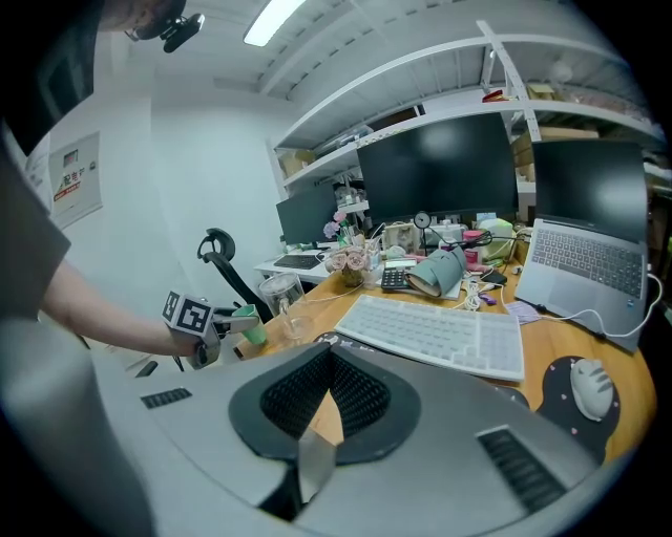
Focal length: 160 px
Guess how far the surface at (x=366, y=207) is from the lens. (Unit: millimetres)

1056 mm

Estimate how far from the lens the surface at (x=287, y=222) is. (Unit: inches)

47.9 in

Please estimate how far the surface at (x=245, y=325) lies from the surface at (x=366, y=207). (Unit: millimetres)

1025 mm

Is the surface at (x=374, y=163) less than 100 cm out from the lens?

yes

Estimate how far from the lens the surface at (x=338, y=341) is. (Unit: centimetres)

33.3 cm

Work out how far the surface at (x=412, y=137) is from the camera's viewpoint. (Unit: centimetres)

46.9 cm

